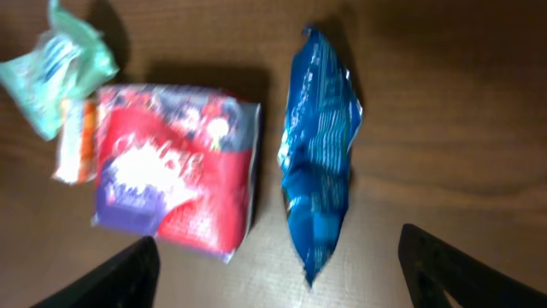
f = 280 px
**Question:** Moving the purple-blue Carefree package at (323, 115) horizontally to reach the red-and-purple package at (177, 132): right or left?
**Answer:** left

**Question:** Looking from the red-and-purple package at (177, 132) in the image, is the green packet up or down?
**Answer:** up

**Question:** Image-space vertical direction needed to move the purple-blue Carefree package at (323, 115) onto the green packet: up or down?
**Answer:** up

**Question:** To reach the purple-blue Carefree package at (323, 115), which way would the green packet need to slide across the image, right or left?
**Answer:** right

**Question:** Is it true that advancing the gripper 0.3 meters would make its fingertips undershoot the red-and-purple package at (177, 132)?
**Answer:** nope

